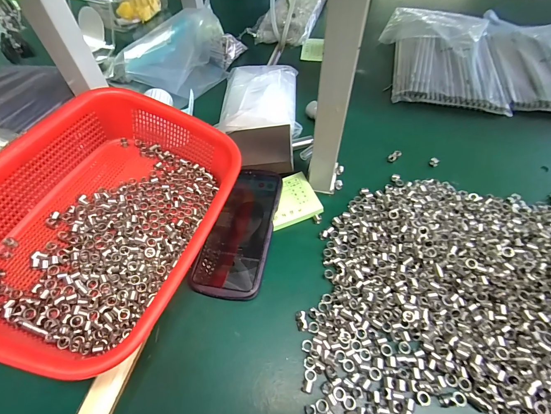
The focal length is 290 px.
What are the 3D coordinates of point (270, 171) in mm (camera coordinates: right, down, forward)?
(-7, -48, 392)

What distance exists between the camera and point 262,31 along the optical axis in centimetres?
64.3

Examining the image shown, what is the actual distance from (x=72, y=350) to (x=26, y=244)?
128mm

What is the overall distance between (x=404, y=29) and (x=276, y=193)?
1.753 ft

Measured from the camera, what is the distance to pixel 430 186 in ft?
1.266

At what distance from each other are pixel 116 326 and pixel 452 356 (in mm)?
313

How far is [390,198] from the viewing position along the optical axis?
37.0cm

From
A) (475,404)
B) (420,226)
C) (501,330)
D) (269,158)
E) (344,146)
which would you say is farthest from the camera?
(344,146)

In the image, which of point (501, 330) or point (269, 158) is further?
point (269, 158)

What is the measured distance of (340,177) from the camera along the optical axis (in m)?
0.415

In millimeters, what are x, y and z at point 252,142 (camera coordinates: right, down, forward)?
(-33, -90, 411)

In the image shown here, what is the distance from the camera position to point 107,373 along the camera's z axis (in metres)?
0.267

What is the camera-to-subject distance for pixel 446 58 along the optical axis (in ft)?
1.839

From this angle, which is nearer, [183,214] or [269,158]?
[183,214]

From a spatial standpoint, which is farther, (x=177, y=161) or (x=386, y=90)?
(x=386, y=90)

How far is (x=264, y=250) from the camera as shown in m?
0.323

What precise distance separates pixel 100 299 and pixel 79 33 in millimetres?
285

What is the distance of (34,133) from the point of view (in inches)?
11.70

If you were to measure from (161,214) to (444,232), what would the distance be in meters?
0.327

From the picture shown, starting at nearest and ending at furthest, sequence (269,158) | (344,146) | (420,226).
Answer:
(420,226) < (269,158) < (344,146)

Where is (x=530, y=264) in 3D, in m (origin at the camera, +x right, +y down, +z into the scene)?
(0.255, 0.058, 0.295)

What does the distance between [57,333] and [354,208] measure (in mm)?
340

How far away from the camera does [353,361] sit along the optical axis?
0.267m
